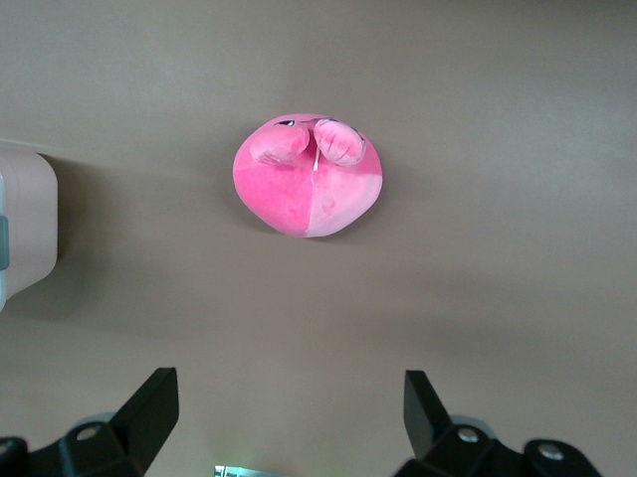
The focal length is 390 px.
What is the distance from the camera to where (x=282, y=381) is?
2.073 ft

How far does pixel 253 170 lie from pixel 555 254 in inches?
18.49

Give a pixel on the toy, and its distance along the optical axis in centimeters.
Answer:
(309, 178), 41.5 centimeters

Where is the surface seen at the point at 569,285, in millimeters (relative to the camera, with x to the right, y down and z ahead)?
(386, 71, 593)

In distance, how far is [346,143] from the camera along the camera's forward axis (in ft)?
1.205

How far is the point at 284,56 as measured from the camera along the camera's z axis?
1.739ft

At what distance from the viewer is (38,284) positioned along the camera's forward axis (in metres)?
0.600

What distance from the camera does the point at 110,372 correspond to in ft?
2.073

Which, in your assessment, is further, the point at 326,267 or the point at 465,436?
the point at 326,267

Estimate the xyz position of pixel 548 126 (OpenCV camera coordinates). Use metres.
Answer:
(0.325, -0.162, 0.545)

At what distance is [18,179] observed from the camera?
0.467 metres

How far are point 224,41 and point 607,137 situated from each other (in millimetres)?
560

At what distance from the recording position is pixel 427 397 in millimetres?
129

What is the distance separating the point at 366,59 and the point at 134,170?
1.213ft

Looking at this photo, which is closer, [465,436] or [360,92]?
[465,436]

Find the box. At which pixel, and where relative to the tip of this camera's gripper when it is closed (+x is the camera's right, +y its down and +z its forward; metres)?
[25, 229], offset (-0.365, -0.074, 0.321)

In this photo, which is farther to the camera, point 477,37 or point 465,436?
point 477,37

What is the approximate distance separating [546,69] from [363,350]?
49.1cm

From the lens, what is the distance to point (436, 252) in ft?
1.919
